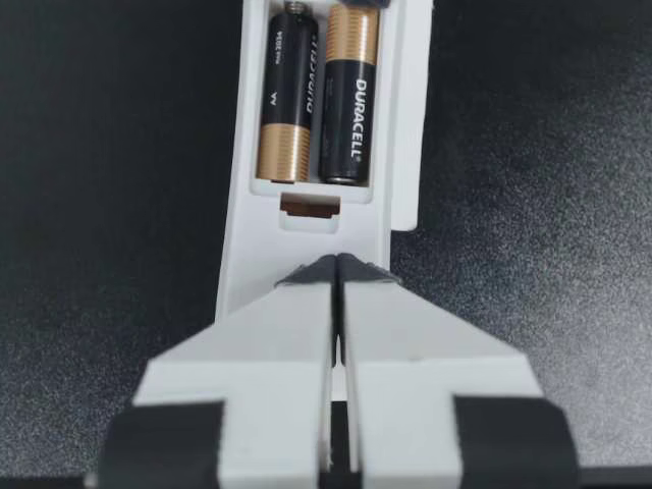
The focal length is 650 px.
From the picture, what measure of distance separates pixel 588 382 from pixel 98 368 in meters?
0.145

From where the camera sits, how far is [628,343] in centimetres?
19.6

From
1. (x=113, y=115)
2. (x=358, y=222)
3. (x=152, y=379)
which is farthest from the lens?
(x=113, y=115)

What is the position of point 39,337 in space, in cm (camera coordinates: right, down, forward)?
(-9.0, 2.8, 19.0)

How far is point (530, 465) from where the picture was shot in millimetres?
55

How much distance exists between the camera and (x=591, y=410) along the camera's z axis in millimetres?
194

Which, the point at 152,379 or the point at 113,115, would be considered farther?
the point at 113,115

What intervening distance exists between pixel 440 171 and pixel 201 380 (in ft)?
0.478

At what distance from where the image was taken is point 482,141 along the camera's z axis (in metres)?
0.200

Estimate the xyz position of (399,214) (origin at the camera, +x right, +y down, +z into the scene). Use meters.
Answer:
(0.016, -0.008, 0.199)

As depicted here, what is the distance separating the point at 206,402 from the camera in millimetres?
62

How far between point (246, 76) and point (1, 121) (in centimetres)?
7.8

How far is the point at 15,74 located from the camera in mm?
195

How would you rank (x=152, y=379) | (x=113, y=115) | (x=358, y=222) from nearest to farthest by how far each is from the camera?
(x=152, y=379) → (x=358, y=222) → (x=113, y=115)

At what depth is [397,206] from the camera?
0.199m

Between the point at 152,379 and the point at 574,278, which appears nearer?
the point at 152,379

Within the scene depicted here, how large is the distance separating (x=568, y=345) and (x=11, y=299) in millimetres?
166

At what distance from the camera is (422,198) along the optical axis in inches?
7.82

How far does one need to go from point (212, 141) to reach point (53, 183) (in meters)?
0.049

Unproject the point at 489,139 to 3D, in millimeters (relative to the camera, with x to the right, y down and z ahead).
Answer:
(44, -31, 200)

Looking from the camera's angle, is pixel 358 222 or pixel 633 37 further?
pixel 633 37

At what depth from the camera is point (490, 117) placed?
0.657 feet

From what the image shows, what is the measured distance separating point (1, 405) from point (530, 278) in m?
0.160
